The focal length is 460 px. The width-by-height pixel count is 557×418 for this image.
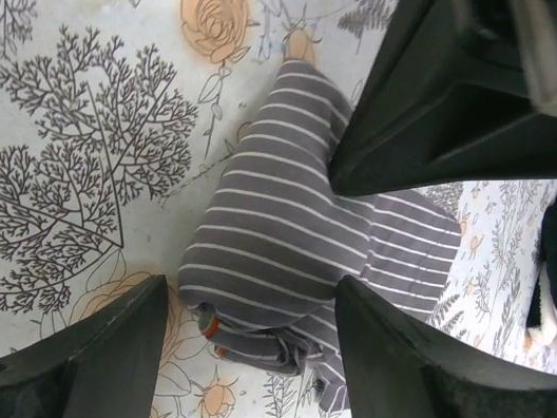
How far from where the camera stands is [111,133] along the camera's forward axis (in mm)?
132

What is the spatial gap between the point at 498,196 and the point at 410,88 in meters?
0.253

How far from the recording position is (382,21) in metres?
0.206

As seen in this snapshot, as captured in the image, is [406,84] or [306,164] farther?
[306,164]

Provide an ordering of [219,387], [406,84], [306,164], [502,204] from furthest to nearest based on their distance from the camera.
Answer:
[502,204]
[219,387]
[306,164]
[406,84]

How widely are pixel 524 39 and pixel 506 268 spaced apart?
12.87 inches

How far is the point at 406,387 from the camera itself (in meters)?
0.080

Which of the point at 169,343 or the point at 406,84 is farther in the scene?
the point at 169,343

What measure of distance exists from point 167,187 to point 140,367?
0.059 meters

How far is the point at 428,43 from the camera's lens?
3.90 inches

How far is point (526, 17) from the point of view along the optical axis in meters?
0.076

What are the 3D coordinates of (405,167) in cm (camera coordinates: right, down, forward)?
(3.8, -1.2, 14.1)

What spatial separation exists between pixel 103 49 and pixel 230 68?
0.145ft

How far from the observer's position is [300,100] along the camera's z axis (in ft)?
0.509

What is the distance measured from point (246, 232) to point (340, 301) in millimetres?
35

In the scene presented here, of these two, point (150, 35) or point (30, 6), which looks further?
point (150, 35)

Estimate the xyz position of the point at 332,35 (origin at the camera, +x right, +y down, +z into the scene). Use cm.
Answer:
(2.1, -6.9, 18.6)

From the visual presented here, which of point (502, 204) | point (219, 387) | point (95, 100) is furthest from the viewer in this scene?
point (502, 204)

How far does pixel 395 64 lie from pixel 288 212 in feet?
0.172

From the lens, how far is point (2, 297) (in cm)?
11.9

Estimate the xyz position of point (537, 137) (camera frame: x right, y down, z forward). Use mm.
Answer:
(66, -18, 122)

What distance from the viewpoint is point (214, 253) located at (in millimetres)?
136

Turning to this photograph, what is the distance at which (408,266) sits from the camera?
20.8 cm
